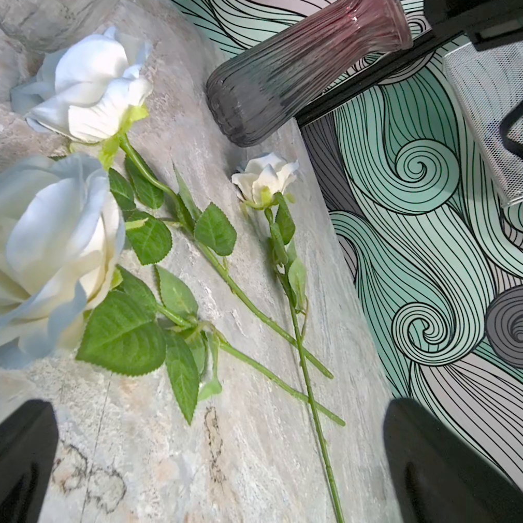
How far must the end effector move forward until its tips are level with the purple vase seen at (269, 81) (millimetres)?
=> 364 millimetres
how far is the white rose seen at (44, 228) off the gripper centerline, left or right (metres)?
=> Left: 0.065 metres
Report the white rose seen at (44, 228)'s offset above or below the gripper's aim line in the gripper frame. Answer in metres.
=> Up: 0.026 metres
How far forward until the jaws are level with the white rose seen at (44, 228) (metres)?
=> 0.052 metres
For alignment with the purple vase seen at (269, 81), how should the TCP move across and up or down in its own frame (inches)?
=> Right: 2.3 inches, then up: 1.5 inches
